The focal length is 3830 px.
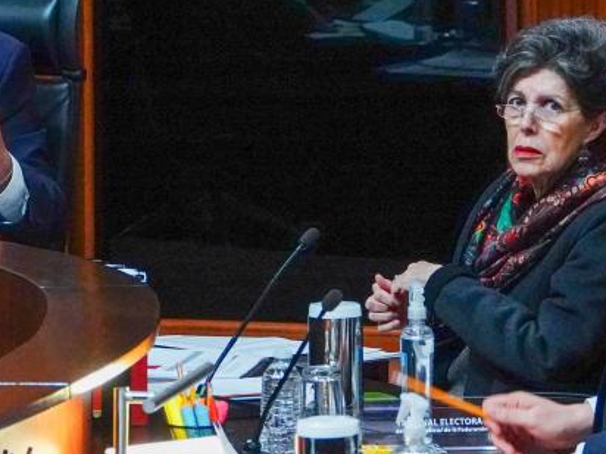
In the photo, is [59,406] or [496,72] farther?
[496,72]

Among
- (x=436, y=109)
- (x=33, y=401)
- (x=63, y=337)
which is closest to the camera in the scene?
(x=33, y=401)

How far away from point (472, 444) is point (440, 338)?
4.19ft

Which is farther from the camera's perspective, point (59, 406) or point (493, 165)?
point (493, 165)

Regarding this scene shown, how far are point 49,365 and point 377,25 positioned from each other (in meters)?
6.18

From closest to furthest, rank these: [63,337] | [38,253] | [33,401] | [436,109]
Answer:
[33,401] < [63,337] < [38,253] < [436,109]

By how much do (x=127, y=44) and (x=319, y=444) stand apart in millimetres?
6537

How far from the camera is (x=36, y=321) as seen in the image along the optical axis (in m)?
4.90

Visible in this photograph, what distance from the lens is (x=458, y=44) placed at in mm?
9903

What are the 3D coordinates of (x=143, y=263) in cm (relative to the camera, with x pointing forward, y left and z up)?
(1046, 44, -10)

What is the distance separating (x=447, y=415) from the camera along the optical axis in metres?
5.33

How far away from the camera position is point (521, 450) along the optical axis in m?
4.62

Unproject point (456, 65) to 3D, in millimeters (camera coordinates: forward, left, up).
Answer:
(9934, -399, 420)

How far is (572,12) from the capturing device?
31.9 feet

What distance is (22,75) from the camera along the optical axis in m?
7.47

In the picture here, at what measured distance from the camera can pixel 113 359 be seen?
4006mm

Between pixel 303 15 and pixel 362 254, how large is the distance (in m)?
0.73

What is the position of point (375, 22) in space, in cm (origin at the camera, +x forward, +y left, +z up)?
(1003, -19, 54)

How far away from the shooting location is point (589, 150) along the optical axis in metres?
5.88

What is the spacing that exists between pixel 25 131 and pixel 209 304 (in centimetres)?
299

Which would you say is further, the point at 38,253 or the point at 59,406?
the point at 38,253

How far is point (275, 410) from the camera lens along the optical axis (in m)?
5.09

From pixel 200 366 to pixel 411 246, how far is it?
5.83 m
